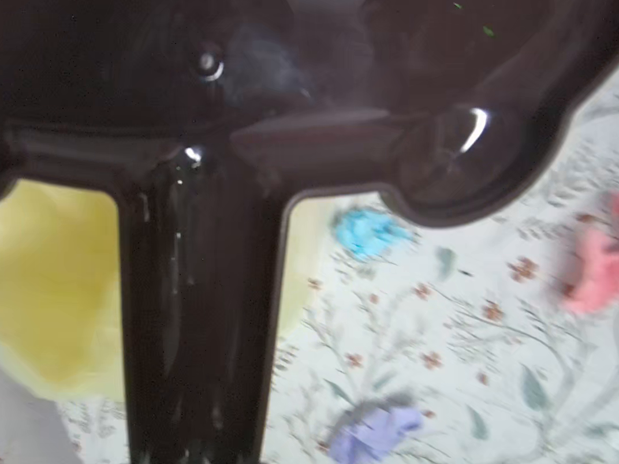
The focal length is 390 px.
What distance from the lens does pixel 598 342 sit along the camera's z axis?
1.104 ft

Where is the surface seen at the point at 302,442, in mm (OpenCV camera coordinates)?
(-8, 200, 394)

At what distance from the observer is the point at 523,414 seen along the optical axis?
34.4cm

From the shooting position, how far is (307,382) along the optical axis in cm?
39.9

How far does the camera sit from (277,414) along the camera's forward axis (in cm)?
40.6

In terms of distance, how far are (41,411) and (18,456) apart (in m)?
0.085

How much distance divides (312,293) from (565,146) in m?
0.216

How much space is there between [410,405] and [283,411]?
121 millimetres

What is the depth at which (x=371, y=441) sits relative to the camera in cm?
37.0

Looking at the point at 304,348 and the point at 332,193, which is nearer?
the point at 332,193

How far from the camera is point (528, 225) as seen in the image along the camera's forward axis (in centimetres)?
35.7

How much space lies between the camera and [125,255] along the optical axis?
6.6 cm

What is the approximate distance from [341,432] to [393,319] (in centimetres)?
11.3

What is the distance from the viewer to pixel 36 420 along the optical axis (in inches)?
21.36

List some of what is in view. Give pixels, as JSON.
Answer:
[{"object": "dustpan", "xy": [191, 41]}]

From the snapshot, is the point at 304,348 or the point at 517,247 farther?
the point at 304,348

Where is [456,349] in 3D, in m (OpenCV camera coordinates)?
(0.114, 0.092, 0.363)

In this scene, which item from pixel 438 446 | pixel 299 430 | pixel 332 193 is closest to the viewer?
pixel 332 193
